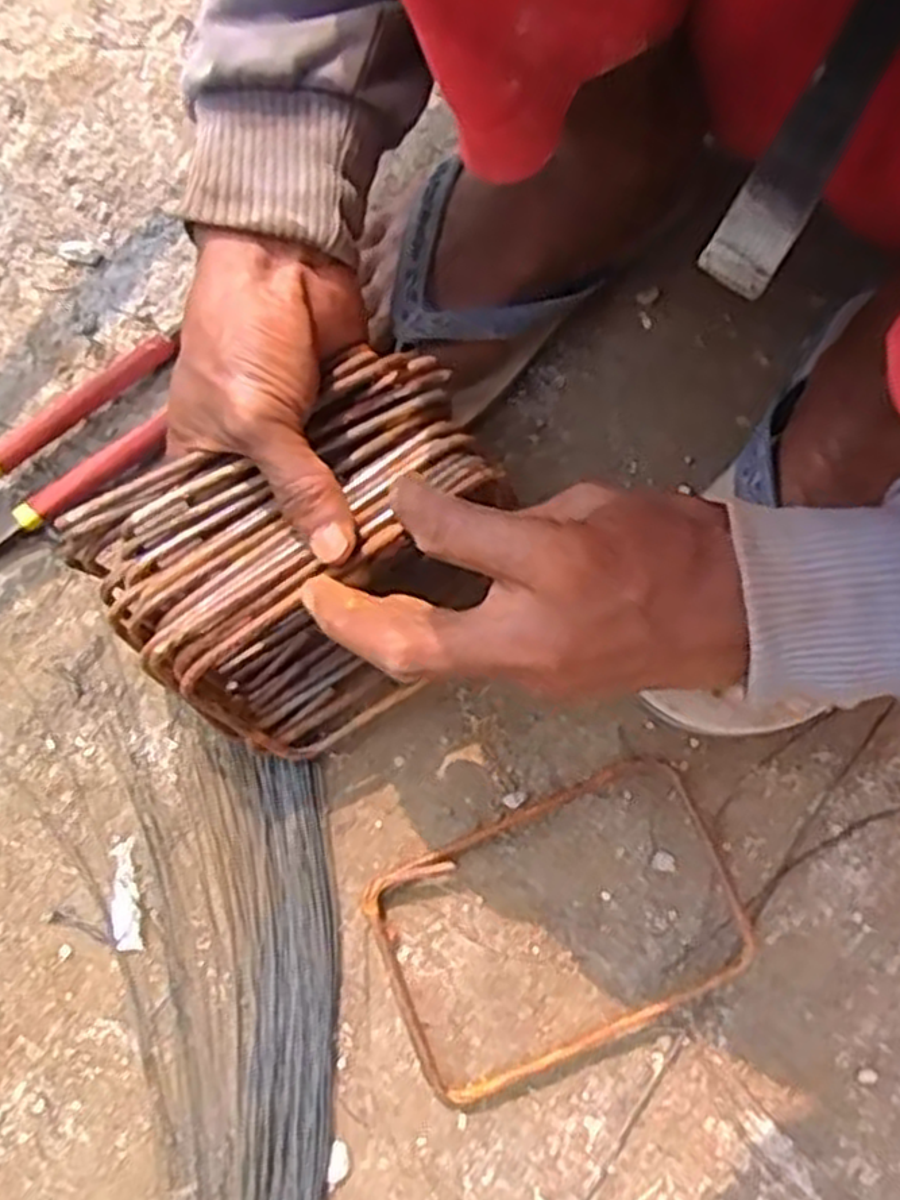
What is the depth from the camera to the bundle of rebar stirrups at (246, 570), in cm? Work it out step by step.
Edge pixels: (143, 669), (496, 468)
Physical size parallel to the image plane ≈ 17.0 cm
Size in the image = √((496 − 143)² + (669 − 468)²) = 406 px
Focal length ≈ 970 px
Distance from the camera = focal length × physical size ÷ size in the image = 970 × 17.0 ÷ 406 = 40.6 cm
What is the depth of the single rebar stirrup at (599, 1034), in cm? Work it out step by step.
Edge pixels: (396, 1005), (721, 856)
Physical size parallel to the image plane ≈ 14.9 cm
Size in the image = √((721 − 396)² + (1005 − 856)²) = 358 px
Distance from the camera = focal length × physical size ÷ size in the image = 970 × 14.9 ÷ 358 = 40.4 cm
